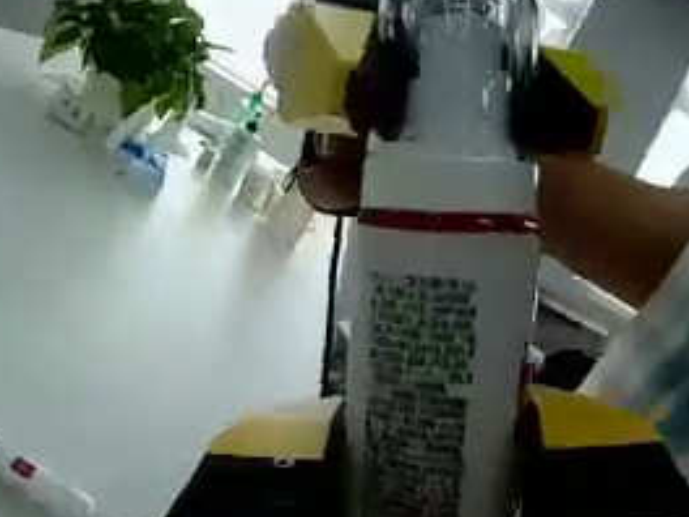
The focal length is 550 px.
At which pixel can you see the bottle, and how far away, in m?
[434, 348], 0.095 m

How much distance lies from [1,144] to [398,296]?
0.840 m

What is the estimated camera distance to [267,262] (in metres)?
1.016

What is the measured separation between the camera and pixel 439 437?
96mm

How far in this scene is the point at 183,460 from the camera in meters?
0.441

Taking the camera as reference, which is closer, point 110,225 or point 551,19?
point 110,225

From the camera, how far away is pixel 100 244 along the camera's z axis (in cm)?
68.8

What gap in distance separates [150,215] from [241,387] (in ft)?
1.319

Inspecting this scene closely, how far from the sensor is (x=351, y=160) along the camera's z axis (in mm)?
216

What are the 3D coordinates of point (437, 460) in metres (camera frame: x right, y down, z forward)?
(0.016, 0.038, 0.097)

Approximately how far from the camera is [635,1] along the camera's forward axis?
7.777 ft

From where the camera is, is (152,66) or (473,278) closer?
(473,278)

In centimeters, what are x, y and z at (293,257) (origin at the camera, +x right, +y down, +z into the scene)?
(-10.3, -0.1, 111.8)

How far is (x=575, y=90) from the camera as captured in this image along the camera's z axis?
9.8 cm

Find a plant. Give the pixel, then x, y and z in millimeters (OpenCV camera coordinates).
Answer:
(134,35), at (-418, -405, 947)

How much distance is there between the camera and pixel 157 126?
3.774 feet

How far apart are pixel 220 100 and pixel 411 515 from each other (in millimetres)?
2496

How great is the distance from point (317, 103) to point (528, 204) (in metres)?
0.043

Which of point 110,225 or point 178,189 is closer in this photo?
point 110,225
